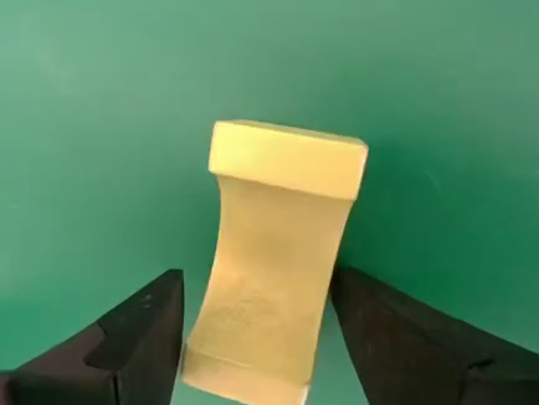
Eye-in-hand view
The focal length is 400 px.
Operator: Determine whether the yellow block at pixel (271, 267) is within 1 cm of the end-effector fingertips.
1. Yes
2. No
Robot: 2.
